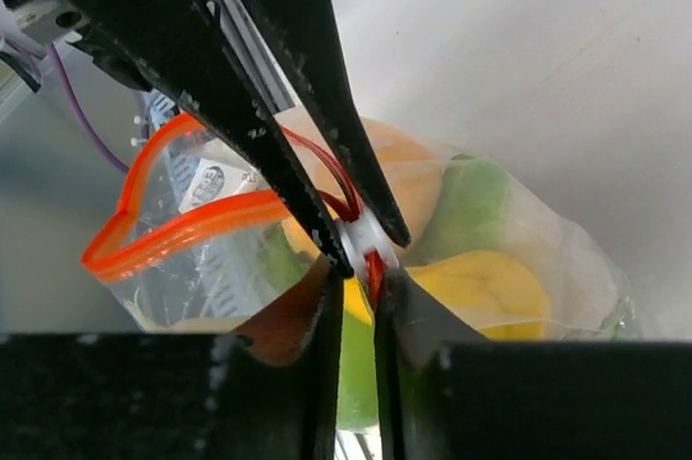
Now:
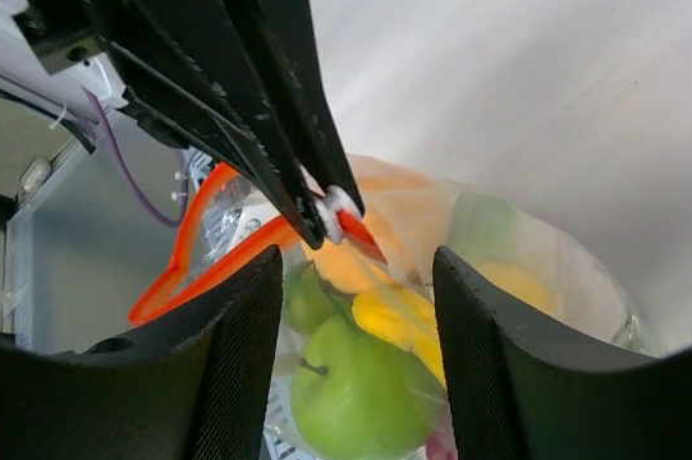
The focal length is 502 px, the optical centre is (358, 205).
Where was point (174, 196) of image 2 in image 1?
[134, 142]
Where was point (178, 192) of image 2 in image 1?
[138, 138]
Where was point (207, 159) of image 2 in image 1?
[170, 103]
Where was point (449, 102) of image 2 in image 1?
[438, 52]
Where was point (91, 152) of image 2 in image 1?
[35, 91]
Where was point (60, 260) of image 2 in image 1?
[4, 207]
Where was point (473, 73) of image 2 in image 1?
[465, 21]
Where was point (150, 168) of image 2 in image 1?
[104, 110]
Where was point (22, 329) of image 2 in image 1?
out of view
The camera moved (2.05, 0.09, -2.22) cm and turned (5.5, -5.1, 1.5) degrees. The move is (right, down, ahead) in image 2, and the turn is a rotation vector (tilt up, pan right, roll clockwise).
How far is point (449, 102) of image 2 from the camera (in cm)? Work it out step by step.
Match in image 1: (438, 52)
Lens distortion: small
Corrected for the turn = (438, 52) rotated by (-5.5, 5.1, -1.5) degrees = (479, 99)
Disparity in x = 479 - 449 = 30 px
Pixels from centre = 479 - 358 = 121 px
Depth = (focal length × move right - pixels from centre × move ahead) / disparity = (502 × 2.05 - 121 × (-2.22)) / 30 = (1029.1 - (-268.62)) / 30 = 1297.72 / 30 = 43.3 cm
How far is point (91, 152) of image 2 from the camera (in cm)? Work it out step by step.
Match in image 1: (35, 91)
Lens distortion: small
Corrected for the turn = (35, 91) rotated by (-5.5, 5.1, -1.5) degrees = (97, 152)
Disparity in x = 97 - 91 = 6 px, too small to triangulate
Estimated depth ≈ 75.9 cm
